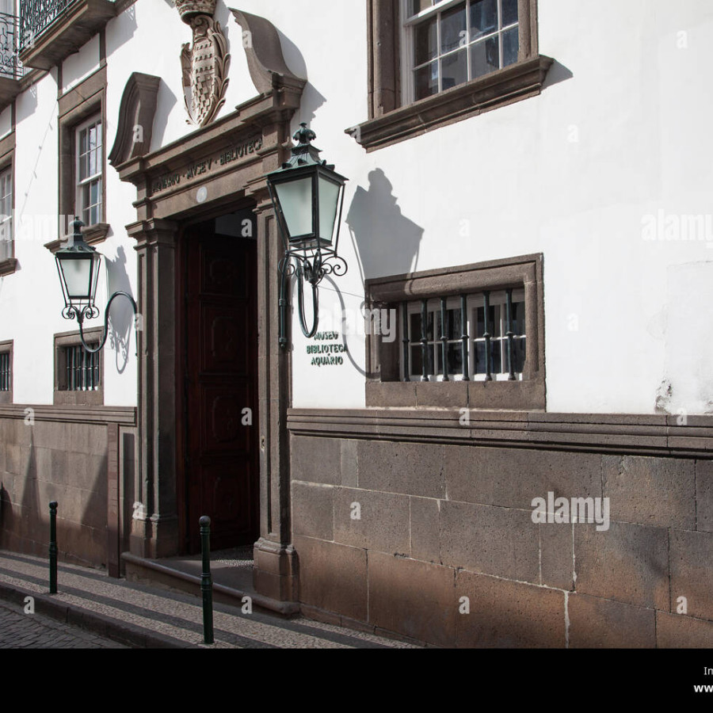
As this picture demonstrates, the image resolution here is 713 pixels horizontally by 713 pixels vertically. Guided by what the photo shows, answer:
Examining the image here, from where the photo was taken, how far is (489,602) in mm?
5238

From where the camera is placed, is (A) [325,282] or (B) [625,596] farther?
(A) [325,282]

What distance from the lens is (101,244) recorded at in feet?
33.4

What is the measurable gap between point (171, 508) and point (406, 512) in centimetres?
399

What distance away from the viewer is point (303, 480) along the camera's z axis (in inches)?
266

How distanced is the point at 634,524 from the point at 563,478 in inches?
19.8

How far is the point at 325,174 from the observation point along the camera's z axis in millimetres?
6016

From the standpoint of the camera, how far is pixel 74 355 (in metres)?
11.1

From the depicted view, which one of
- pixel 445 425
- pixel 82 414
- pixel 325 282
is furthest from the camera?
pixel 82 414

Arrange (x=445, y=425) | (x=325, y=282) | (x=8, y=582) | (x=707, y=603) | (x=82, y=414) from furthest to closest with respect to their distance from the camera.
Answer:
(x=82, y=414), (x=8, y=582), (x=325, y=282), (x=445, y=425), (x=707, y=603)

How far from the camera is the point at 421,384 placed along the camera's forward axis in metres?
5.78

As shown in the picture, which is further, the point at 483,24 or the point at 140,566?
the point at 140,566

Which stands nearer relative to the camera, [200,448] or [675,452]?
[675,452]

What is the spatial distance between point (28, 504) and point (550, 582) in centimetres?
945

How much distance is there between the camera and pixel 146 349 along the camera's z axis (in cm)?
900

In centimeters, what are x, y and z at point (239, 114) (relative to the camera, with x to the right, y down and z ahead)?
(-108, -223, 736)

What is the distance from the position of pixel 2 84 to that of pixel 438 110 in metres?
9.76

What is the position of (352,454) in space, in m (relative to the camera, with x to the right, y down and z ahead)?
(-0.03, 0.77, 6.26)

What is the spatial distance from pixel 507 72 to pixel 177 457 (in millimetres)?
5677

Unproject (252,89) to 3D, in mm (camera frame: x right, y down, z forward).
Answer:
(-970, -2488, 7430)

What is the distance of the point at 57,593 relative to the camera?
7.64 m

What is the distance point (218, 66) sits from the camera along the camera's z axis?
790cm

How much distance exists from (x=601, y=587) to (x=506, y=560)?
2.24 ft
